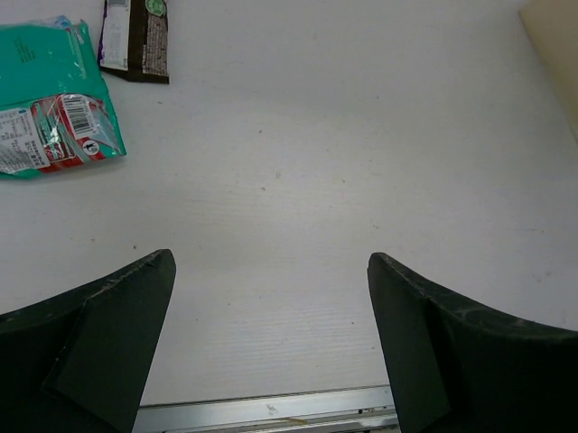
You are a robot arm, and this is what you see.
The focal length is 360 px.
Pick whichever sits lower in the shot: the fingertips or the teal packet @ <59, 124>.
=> the fingertips
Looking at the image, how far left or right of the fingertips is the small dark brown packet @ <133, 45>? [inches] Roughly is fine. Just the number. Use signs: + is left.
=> 5
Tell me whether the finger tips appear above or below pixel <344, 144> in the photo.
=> below
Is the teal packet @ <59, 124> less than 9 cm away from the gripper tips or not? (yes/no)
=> no
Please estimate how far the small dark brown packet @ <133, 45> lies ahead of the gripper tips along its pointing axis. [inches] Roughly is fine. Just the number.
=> 9
